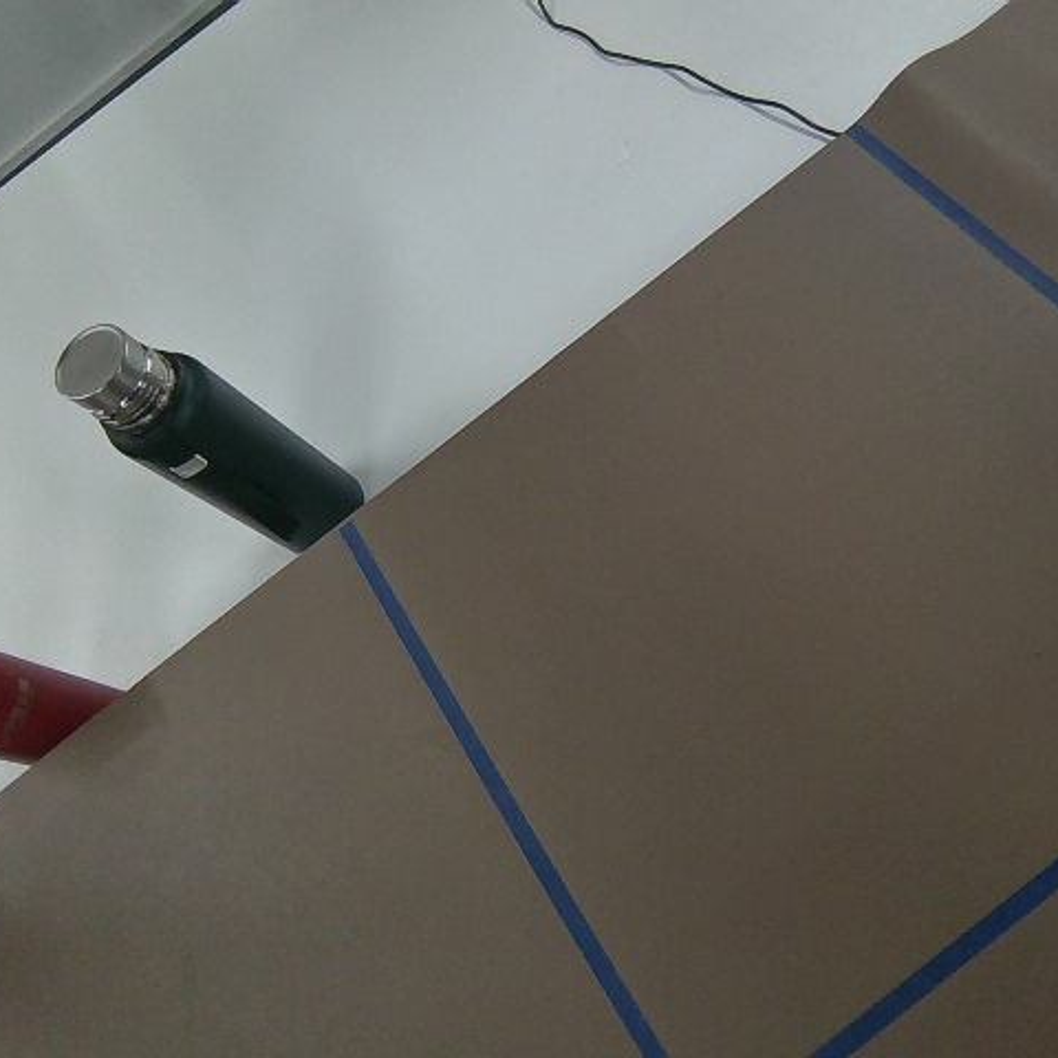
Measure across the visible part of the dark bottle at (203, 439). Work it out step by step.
Physical size ≈ 6.7 cm
Endpoints: (175, 482), (237, 390)
Size in the image = √((237 - 175)² + (482 - 390)²) = 111 px
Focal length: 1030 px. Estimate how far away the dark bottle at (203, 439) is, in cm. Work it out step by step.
Depth = focal length · physical size / size in the image = 1030 · 6.7 / 111 = 62.2 cm
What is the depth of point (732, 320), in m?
0.613
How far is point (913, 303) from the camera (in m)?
0.583
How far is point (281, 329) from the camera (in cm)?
85.8
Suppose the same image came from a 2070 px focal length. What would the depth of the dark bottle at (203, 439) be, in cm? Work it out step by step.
Depth = focal length · physical size / size in the image = 2070 · 6.7 / 111 = 124.9 cm
